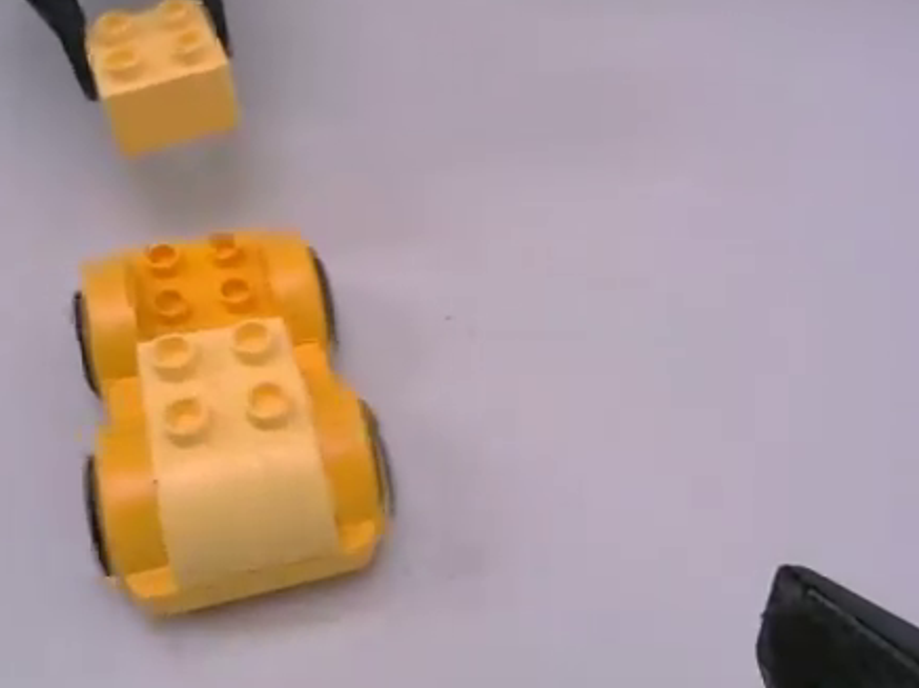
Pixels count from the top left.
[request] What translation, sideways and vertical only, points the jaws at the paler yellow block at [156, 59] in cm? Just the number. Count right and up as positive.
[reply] [-5.0, 4.1]
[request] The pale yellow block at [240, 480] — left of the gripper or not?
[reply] Yes.
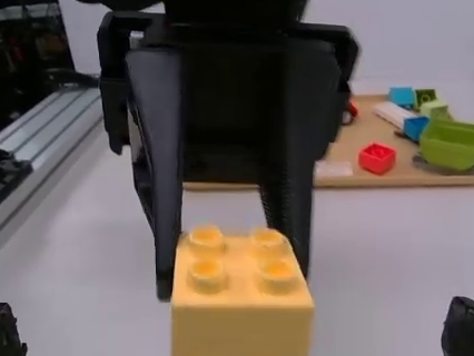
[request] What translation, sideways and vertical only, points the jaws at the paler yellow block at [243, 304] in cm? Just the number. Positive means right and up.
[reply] [0.3, 0.3]
